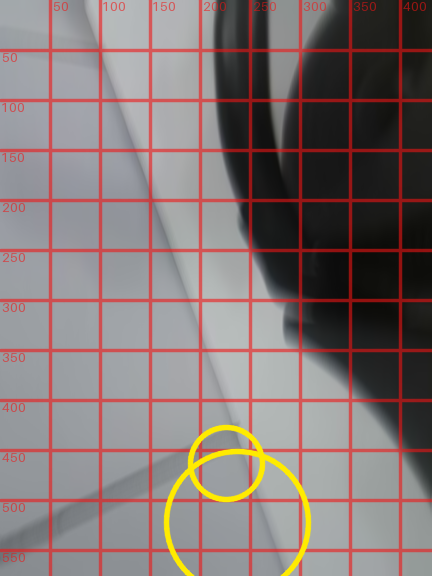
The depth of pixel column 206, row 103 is 36.1 centimetres.
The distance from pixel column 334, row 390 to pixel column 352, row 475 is 6.0 centimetres.
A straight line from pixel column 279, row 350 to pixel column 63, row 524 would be 19.0 centimetres long.
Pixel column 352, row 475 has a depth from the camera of 30.9 centimetres.
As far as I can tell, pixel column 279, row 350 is 34.2 centimetres from the camera.
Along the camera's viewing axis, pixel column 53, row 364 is 32.2 centimetres out.
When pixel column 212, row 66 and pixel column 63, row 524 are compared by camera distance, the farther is pixel column 212, row 66.
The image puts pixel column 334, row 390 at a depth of 30.9 centimetres.
